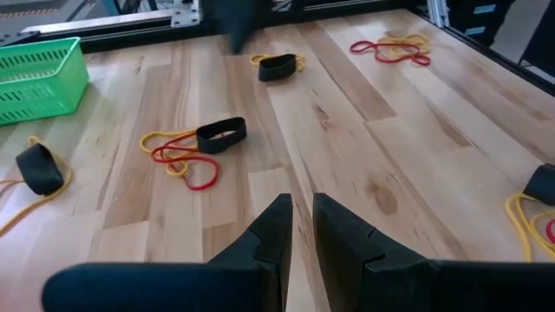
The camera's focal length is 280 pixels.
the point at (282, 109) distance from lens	33.3 cm
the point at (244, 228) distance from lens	22.4 cm
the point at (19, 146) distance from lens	31.4 cm
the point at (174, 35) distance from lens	48.9 cm
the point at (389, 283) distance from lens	4.9 cm
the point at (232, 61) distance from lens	42.7 cm
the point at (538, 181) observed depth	21.6 cm
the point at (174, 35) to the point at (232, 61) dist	14.5 cm
